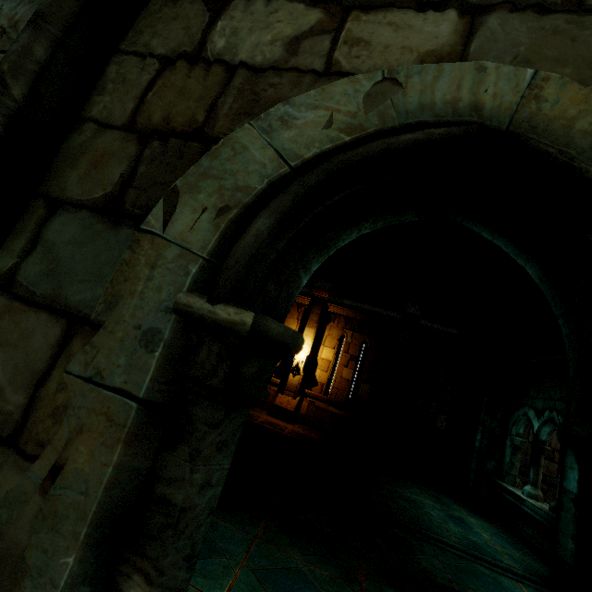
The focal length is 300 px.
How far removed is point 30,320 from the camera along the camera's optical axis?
0.78 meters

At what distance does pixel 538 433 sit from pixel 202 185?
30.7 feet

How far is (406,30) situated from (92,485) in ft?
4.66

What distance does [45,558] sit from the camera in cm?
61

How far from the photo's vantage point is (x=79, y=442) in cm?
67

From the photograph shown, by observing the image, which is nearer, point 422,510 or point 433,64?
point 433,64

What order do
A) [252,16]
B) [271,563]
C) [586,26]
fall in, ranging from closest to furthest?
[586,26] → [252,16] → [271,563]

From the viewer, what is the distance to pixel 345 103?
32.1 inches

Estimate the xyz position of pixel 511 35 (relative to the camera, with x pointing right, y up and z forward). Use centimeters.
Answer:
(58, 70, 80)

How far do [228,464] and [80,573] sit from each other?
33 cm

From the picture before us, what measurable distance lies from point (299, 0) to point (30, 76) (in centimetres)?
84

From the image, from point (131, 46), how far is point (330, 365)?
39.1 feet

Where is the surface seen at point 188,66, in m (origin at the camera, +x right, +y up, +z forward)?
(-0.35, 0.75, 0.96)

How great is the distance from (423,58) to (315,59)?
12.0 inches

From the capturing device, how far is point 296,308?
516 inches

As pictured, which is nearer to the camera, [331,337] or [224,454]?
[224,454]

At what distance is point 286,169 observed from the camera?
0.78m

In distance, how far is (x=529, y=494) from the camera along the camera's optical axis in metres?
6.73

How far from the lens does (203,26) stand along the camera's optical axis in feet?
3.28

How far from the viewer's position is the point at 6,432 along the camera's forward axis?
705 mm

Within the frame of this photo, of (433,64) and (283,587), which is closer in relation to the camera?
(433,64)

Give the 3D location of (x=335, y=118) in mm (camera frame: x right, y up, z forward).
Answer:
(107, 482, 805)

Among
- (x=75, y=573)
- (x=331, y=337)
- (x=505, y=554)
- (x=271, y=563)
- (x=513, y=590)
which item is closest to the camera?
(x=75, y=573)
